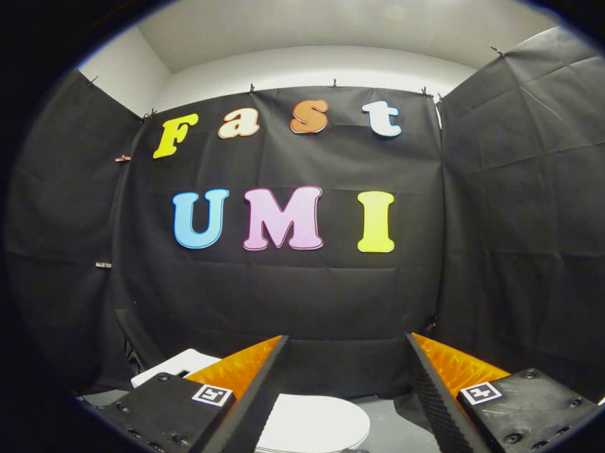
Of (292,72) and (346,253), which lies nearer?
(346,253)

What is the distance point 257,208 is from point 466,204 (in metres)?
0.96

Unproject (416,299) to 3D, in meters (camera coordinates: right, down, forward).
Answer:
(0.532, 0.403, 0.962)

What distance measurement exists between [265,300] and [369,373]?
696 millimetres

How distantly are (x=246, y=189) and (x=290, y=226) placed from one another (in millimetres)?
299

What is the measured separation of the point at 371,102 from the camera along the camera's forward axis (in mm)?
1087

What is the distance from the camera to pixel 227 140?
1.12 metres

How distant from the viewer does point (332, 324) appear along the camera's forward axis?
984 millimetres

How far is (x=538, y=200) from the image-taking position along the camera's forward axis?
461 millimetres

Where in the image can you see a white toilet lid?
[314, 423]

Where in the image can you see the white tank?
(179, 369)

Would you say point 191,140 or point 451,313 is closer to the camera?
point 451,313

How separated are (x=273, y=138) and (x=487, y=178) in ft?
3.35

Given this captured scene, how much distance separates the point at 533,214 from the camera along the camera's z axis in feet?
1.58

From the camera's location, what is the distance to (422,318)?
3.113ft

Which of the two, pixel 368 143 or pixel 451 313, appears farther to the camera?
pixel 368 143

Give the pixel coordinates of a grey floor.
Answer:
(388, 442)

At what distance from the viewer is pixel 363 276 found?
1.00m

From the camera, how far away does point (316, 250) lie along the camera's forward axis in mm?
1032

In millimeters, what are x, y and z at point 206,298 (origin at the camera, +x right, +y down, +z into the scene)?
(-504, 401, 1054)
